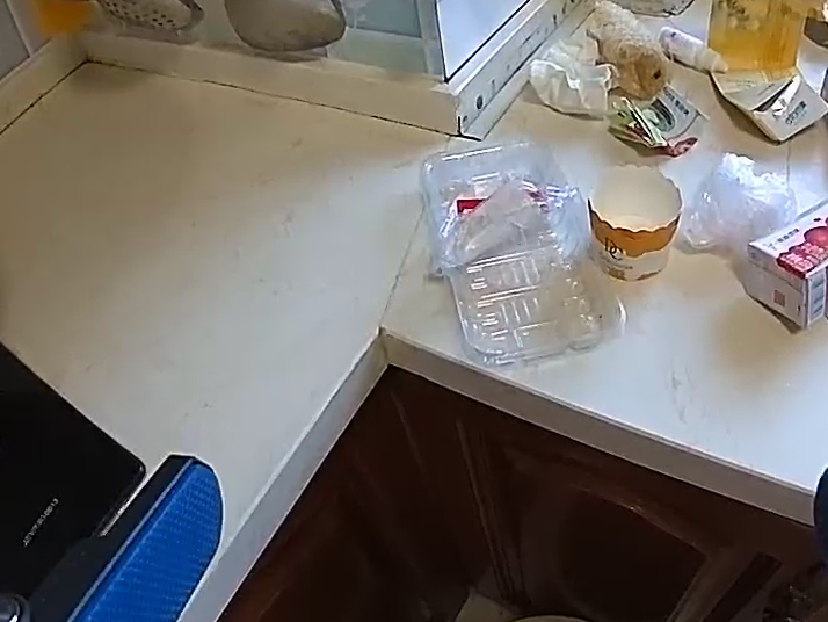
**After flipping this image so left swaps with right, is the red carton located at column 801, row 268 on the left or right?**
left

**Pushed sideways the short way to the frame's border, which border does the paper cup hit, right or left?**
right

